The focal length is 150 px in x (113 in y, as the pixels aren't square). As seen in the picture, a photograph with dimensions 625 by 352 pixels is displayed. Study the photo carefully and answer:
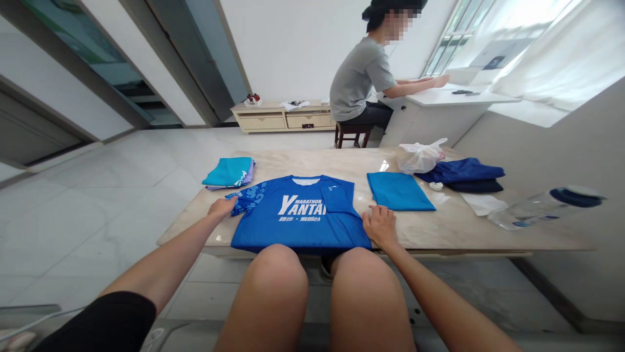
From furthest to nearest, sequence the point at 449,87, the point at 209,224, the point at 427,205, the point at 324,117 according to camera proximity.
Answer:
the point at 324,117, the point at 449,87, the point at 427,205, the point at 209,224

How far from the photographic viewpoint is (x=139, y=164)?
1.578m

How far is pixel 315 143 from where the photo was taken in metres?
1.862

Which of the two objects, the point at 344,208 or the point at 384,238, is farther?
the point at 344,208

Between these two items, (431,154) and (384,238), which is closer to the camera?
(384,238)

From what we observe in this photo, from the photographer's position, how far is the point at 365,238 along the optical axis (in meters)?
0.475

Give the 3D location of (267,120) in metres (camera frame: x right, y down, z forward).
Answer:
(-0.554, -0.970, 1.978)

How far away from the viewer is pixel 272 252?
0.951 ft

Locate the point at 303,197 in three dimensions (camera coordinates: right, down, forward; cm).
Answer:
(-2.7, 11.3, 63.0)

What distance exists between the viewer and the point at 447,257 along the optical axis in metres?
0.608

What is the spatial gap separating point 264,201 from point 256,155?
0.450 meters

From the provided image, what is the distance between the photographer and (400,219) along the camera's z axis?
53.6cm

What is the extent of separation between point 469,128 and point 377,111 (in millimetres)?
583

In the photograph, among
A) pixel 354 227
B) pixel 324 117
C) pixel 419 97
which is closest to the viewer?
pixel 354 227

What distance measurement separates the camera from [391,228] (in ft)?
1.513

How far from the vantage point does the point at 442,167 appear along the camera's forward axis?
2.185ft

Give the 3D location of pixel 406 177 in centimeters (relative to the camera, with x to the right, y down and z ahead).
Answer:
(43.2, 0.3, 68.3)

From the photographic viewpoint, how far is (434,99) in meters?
0.825

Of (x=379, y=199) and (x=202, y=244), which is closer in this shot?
(x=202, y=244)

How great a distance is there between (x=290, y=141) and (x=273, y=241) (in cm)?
173.1

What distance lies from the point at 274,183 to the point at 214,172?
0.288m

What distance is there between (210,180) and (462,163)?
1.116 meters

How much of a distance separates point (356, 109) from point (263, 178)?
930mm
